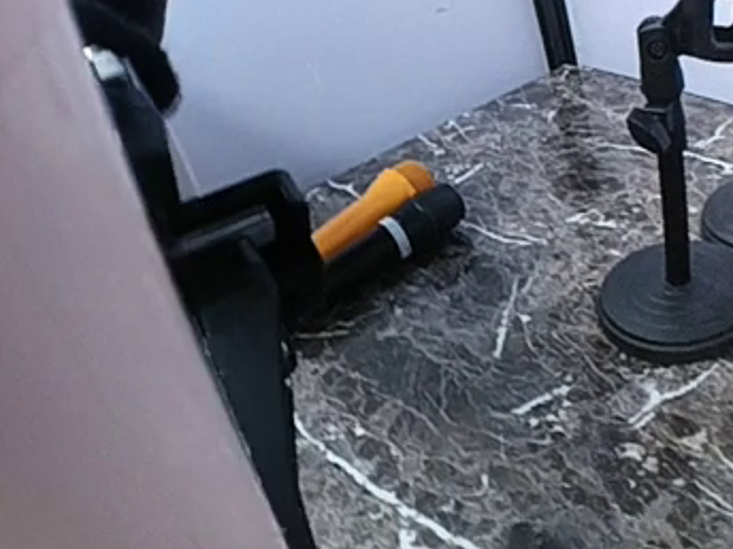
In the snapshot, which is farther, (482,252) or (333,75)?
(333,75)

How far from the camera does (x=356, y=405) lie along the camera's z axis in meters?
0.474

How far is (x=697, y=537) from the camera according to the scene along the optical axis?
0.320 m

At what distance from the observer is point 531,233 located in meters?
0.583

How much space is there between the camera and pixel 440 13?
0.828m

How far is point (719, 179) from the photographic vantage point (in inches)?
22.14

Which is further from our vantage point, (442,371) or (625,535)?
(442,371)

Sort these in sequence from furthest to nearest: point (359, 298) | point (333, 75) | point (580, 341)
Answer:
1. point (333, 75)
2. point (359, 298)
3. point (580, 341)

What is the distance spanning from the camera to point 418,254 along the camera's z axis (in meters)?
0.589

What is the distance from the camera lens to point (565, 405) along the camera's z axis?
0.421 m

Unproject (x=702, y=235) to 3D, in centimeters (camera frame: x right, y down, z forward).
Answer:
(25.0, -2.5, 50.6)

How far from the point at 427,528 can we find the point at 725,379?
192mm

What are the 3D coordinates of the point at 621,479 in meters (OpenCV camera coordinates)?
(0.136, 0.110, 0.364)

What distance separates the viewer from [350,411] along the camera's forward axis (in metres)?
0.471

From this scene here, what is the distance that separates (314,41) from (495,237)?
33.0cm

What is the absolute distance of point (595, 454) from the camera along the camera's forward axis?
1.259ft

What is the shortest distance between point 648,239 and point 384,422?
0.246 meters

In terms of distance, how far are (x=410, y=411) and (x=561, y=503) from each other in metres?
0.124

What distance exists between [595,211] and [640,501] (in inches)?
11.36

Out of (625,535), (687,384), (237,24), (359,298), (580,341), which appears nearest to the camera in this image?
(625,535)

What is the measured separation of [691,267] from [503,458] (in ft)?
0.592

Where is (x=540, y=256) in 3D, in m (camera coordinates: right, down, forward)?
(0.134, -0.013, 0.553)

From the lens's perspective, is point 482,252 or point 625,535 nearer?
point 625,535
